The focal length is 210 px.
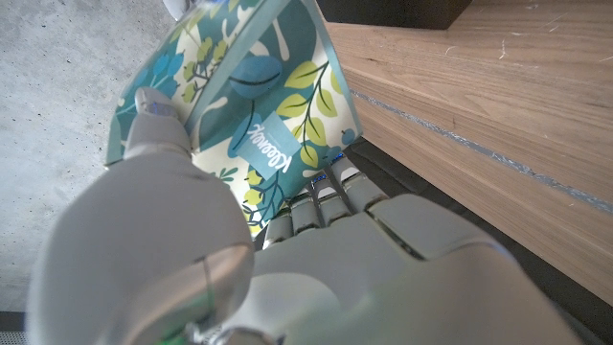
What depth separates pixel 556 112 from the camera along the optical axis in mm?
212

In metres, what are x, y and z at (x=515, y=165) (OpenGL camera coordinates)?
(0.301, 0.016, -0.302)

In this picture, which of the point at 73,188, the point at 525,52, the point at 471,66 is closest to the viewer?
the point at 525,52

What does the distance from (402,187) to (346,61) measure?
14.79 inches

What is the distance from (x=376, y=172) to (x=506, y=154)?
0.420 m

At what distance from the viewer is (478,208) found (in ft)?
1.590

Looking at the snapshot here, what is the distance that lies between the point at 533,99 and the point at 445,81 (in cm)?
9.8

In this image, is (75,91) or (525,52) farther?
(75,91)

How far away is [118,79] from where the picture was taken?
2.439ft

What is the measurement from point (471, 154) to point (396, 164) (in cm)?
32.8

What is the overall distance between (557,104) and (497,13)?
0.101 m

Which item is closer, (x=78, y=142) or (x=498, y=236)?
(x=498, y=236)

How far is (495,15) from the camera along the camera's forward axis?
0.637ft

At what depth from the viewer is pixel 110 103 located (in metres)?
0.768

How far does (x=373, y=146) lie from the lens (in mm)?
774

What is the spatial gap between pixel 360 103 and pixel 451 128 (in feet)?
0.932

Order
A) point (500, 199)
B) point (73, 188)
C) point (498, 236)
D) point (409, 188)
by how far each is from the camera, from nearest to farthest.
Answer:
1. point (500, 199)
2. point (498, 236)
3. point (409, 188)
4. point (73, 188)

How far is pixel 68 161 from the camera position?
797mm

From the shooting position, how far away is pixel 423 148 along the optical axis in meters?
0.488

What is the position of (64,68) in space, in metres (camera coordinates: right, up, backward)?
(-0.742, 0.313, -0.672)

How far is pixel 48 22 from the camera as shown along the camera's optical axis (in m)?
0.613

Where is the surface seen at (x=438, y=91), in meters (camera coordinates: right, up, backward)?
(0.204, 0.118, -0.321)

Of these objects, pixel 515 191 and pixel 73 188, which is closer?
pixel 515 191
